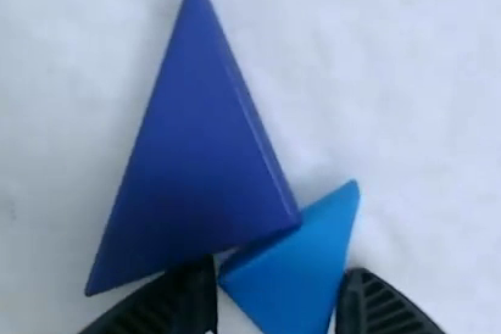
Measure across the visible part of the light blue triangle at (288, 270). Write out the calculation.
True span ≈ 2.4 cm
Opposite edges: (231, 256), (339, 284)
Apparent span = sqrt((339 - 231)^2 + (284 - 256)^2) = 112 px
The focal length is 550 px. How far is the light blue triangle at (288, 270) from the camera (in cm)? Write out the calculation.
Distance from the camera = focal length * true span / apparent span = 550 * 2.4 / 112 = 11.8 cm
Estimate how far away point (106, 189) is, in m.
0.12
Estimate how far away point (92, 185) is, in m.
0.12
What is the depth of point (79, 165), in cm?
12.2
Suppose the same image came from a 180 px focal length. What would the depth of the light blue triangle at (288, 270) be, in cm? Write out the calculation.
Distance from the camera = focal length * true span / apparent span = 180 * 2.4 / 112 = 3.9 cm
